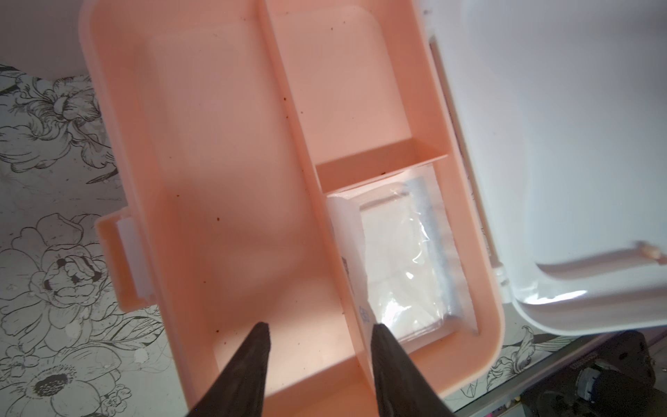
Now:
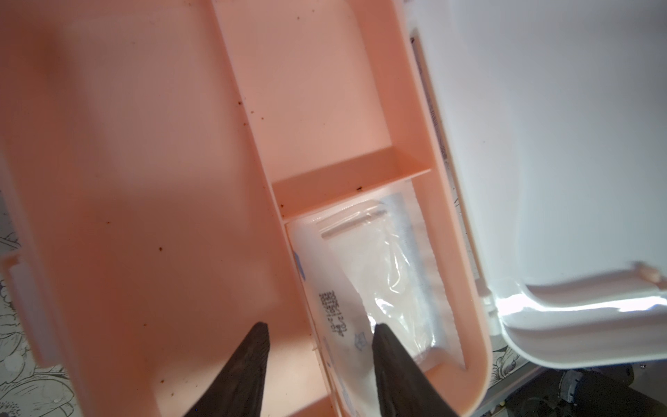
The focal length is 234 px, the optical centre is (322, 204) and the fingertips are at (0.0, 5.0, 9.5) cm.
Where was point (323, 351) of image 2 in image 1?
[351, 314]
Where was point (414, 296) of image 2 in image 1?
[433, 269]
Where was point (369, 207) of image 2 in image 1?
[395, 188]
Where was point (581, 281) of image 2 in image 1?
[588, 260]
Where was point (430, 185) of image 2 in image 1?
[447, 170]
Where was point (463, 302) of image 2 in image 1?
[478, 275]
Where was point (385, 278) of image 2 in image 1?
[408, 250]
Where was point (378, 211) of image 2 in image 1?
[403, 191]
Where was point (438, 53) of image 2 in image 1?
[453, 58]
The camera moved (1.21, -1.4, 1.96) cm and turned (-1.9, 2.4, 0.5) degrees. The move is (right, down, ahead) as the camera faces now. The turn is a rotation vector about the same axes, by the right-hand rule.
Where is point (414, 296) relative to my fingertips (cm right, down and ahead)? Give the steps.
Match in image 1: (433, 269)
Lens distortion: small
With the camera's turn undone = (433, 269) rotated by (1.9, -2.4, -0.5) degrees = (421, 259)
Disparity in y = 259 - 296 = -37 px
Pixels from centre = 259 - 204 = 55 px
Depth = (focal length × move down - pixels from centre × move ahead) / disparity = (234 × (-1.4) - 55 × 1.96) / (-37) = (-327.6 - 107.8) / (-37) = -435.4 / (-37) = 11.8 cm
Right of the camera ≈ 4.7 cm
Down from the camera ≈ 4.4 cm
From the fingertips = (right, down, depth) - fingertips = (4.7, 4.4, 11.8) - (0.0, 5.0, 9.5) = (4.7, -0.6, 2.3) cm
Would the fingertips close on that exact spot? no
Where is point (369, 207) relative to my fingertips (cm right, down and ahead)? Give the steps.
Match in image 1: (395, 188)
Lens distortion: small
With the camera's turn undone = (395, 188) rotated by (1.9, -2.4, -0.5) degrees = (384, 180)
Disparity in y = 180 - 207 = -27 px
Pixels from centre = 180 - 204 = -24 px
Depth = (focal length × move down - pixels from centre × move ahead) / disparity = (234 × (-1.4) - (-24) × 1.96) / (-27) = (-327.6 - (-47.04)) / (-27) = -280.56 / (-27) = 10.4 cm
Right of the camera = (x - centre x) × depth / focal length = (369 - 322) × 10.4 / 234 = 2.1 cm
Down from the camera = (y - centre y) × depth / focal length = (207 - 204) × 10.4 / 234 = 0.1 cm
From the fingertips = (right, down, depth) - fingertips = (2.1, 0.1, 10.4) - (0.0, 5.0, 9.5) = (2.1, -4.9, 0.9) cm
Would the fingertips close on that exact spot? no
